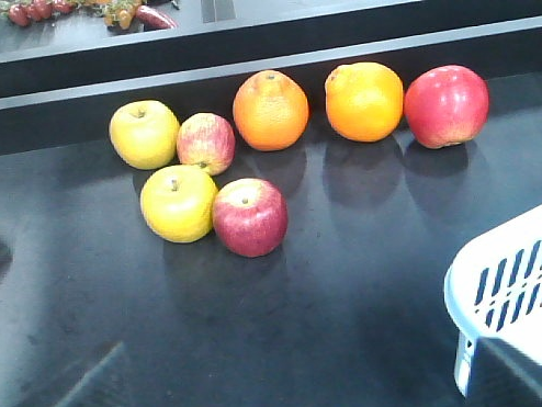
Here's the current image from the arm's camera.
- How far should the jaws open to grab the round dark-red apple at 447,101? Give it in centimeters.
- 9.3cm.
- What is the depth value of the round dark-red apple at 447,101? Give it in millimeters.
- 597mm.
